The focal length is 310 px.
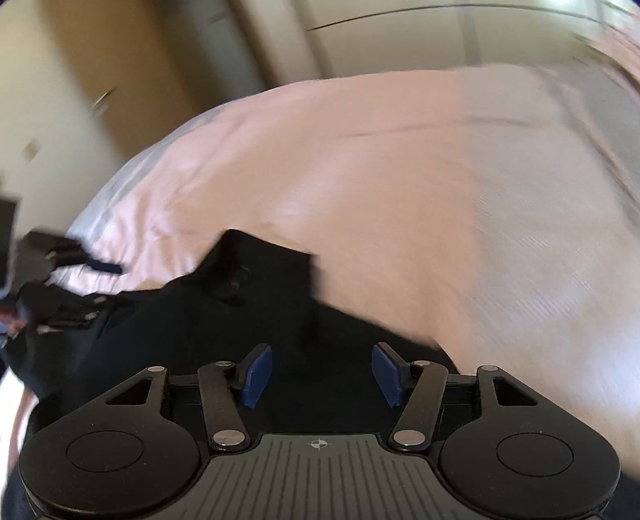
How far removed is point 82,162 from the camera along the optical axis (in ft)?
5.047

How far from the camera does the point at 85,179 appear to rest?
158.1 cm

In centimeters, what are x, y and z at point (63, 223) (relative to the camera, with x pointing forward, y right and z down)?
(146.5, -166.9, -27.2)

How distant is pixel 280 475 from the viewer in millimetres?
45

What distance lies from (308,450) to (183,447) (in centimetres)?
2.6

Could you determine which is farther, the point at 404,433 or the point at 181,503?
the point at 404,433

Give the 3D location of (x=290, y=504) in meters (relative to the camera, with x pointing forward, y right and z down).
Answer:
(0.038, -0.005, 0.039)

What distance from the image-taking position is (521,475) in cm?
3.7

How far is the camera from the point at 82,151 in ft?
4.997

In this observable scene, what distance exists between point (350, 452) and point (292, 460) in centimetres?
1.2

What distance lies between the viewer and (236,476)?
0.043 meters

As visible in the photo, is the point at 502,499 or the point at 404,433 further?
the point at 404,433

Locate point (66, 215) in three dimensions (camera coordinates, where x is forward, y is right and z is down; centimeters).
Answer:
(148.5, -165.9, -32.1)

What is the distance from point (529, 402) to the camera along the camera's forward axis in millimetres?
63

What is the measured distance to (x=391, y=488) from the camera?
0.134ft

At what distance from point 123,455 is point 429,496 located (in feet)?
0.192

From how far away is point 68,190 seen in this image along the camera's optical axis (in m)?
1.483

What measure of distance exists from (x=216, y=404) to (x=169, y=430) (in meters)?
0.016

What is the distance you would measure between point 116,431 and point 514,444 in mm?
87

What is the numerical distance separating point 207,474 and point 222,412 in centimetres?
2.2
